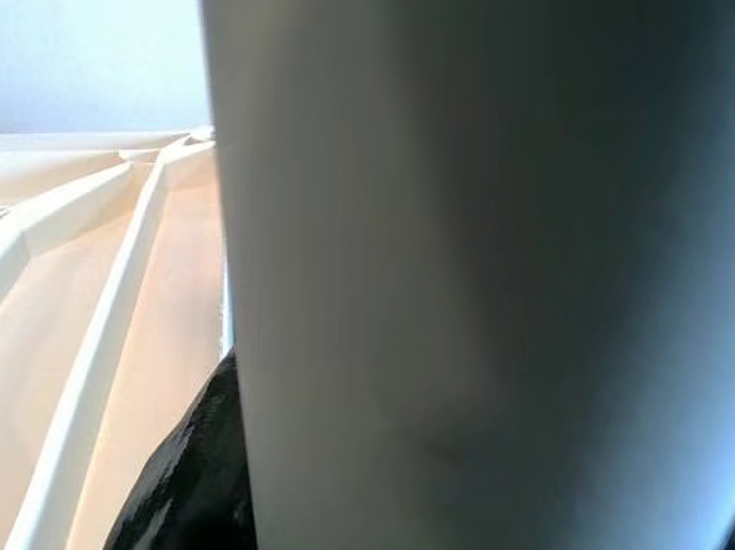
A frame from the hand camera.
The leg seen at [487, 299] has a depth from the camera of 49 mm.
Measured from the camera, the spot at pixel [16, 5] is 515 mm away.
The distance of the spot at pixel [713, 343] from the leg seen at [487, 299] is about 20 mm.
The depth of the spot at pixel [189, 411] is 70 mm.
